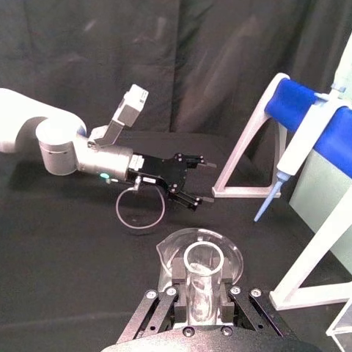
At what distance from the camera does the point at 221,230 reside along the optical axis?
0.559m

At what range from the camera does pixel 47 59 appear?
2.529 ft

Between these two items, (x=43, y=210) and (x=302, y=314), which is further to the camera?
(x=43, y=210)

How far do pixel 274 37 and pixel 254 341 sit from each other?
2.947ft

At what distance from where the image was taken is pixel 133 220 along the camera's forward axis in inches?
21.36

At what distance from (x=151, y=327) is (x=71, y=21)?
2.610 ft

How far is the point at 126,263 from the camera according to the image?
0.455 meters

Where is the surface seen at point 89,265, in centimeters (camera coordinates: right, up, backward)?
(-13.2, -13.7, -44.3)

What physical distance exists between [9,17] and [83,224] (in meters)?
0.573

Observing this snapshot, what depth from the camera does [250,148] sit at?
1.032 m

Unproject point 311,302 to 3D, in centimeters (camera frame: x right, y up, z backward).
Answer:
(20.0, -18.7, -42.1)

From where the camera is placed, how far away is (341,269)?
1.653ft

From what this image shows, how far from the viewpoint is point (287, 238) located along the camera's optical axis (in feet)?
1.850

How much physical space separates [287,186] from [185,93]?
1.705ft

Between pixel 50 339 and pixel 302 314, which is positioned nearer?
pixel 50 339

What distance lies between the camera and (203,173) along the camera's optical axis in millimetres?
737

